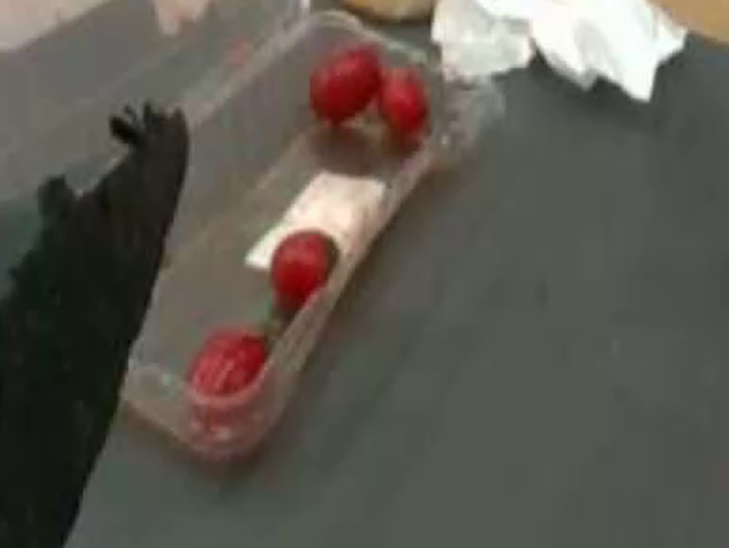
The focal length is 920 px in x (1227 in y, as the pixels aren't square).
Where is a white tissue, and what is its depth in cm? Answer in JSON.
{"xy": [595, 27], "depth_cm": 47.2}
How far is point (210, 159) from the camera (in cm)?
35.3
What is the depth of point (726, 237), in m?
0.39
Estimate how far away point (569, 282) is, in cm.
36.0
